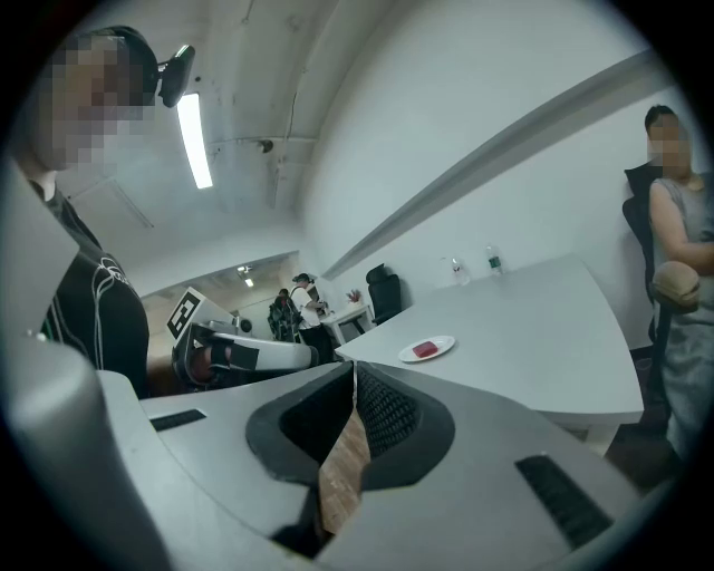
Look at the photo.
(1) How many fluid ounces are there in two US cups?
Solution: 16 fluid ounces
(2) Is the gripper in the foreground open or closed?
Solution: The gripper appears to be closed, with its fingertips meeting.
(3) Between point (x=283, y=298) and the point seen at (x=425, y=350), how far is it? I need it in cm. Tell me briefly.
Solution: Around 384 centimetres.
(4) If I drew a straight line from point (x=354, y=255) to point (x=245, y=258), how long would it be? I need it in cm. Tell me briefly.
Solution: Looks like 188 centimetres.
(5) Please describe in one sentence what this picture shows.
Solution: A fisheye view over a gripper shows a white-walled room with several people, black chairs, and a pale table holding two bottles and a white plate with a small red item.
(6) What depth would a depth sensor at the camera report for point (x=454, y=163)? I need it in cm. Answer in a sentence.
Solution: It's roughly 79 centimetres from the lens.
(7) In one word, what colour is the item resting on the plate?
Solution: Red
